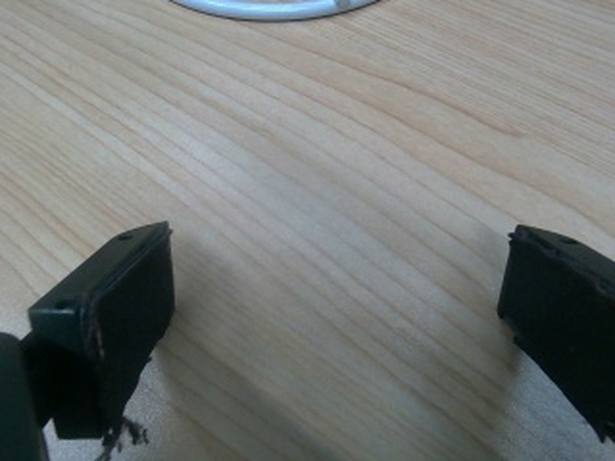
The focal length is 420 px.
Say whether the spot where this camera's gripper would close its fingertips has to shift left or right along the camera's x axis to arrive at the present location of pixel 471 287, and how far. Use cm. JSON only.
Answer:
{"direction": "right", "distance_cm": 3.6}

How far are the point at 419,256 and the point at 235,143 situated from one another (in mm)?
63

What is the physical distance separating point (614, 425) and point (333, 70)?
12.0 cm

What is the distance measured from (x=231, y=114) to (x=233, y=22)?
1.73 inches

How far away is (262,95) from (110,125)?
0.159ft

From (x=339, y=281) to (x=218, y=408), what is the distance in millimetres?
41

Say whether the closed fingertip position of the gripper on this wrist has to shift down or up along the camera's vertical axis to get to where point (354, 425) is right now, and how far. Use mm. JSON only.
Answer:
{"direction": "down", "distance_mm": 37}

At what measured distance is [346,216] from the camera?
0.116m

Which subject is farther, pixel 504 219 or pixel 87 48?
pixel 87 48

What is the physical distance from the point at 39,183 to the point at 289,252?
7.5 centimetres

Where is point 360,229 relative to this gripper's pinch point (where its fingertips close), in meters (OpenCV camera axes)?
(0.009, -0.007, 0.002)

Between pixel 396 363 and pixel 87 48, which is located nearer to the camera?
pixel 396 363

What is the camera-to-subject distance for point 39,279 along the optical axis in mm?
105

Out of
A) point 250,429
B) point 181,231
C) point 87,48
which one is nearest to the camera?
point 250,429

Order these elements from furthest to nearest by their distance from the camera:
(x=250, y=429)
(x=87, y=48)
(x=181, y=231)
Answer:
(x=87, y=48), (x=181, y=231), (x=250, y=429)

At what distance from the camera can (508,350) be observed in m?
0.102

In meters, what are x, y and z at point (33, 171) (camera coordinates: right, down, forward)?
(-0.080, -0.017, 0.119)

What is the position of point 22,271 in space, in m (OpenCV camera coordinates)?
(-0.074, 0.011, 0.105)

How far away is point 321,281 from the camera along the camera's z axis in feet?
0.350

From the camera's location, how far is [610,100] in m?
0.137

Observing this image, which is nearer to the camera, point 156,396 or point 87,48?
point 156,396

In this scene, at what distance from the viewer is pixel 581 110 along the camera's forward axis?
0.135 meters

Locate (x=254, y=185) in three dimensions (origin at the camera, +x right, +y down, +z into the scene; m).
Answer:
(-0.015, -0.013, 0.119)

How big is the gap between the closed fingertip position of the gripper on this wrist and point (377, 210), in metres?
0.019

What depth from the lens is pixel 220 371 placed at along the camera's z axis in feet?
0.315

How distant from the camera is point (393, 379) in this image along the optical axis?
97mm

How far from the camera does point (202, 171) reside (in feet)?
0.397
